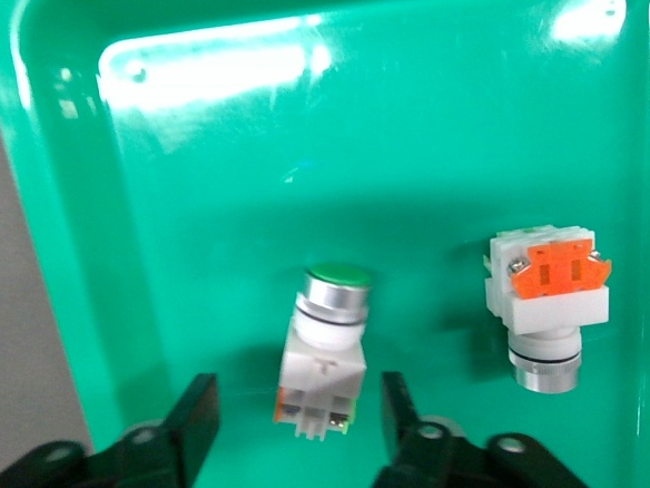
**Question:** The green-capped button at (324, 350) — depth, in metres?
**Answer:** Depth: 0.159 m.

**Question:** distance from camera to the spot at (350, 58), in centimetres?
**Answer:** Maybe 16.7 cm.

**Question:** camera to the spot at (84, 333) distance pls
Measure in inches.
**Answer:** Around 6.4 in.

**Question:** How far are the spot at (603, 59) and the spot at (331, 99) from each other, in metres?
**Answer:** Approximately 0.108 m.

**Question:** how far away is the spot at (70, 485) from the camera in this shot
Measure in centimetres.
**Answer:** About 9.8 cm.

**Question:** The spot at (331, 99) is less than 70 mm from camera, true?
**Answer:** Nope.

